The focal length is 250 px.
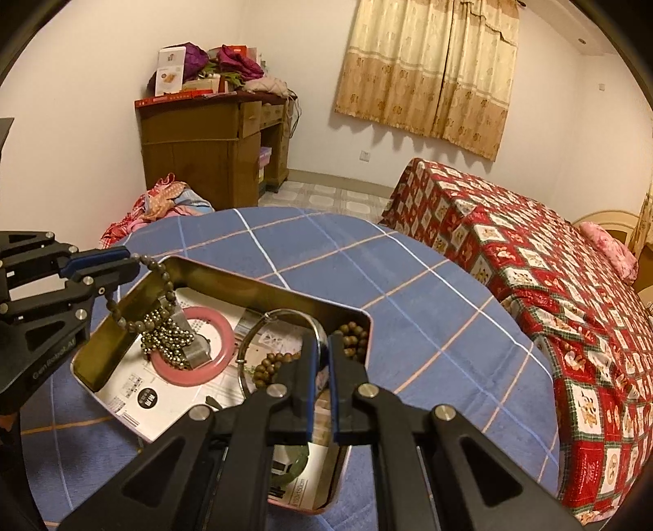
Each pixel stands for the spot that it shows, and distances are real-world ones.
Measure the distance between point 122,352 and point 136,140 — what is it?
4.255ft

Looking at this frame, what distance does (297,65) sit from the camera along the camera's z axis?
149.4cm

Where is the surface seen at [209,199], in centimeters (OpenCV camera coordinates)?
(-55.1, -39.8, 113.3)

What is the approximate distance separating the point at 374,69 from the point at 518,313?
2019 mm

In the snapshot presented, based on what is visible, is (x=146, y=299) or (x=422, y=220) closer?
(x=146, y=299)

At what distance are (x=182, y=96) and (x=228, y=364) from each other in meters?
1.169

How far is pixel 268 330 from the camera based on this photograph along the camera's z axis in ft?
0.723

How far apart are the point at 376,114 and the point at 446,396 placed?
2.107m

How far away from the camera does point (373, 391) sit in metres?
0.072

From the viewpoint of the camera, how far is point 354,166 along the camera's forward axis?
207.9cm

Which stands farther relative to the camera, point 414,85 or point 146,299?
point 414,85

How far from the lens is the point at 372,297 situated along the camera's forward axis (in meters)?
0.274

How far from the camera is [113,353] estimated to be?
6.07 inches

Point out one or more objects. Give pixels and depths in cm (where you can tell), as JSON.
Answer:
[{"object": "metal tin", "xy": [261, 286], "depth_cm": 20.6}, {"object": "thin silver bangle", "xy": [281, 316]}, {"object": "red patterned cover", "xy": [530, 265], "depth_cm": 40.6}, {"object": "grey bead bracelet", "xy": [163, 281]}, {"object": "metal bead chain", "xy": [171, 335]}, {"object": "pink bangle", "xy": [220, 359]}]

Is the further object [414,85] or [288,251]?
[414,85]

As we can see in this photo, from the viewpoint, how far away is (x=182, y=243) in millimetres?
291

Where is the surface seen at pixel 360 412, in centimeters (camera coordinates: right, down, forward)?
(1.3, 4.1, 6.8)

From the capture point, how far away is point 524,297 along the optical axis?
33.8cm
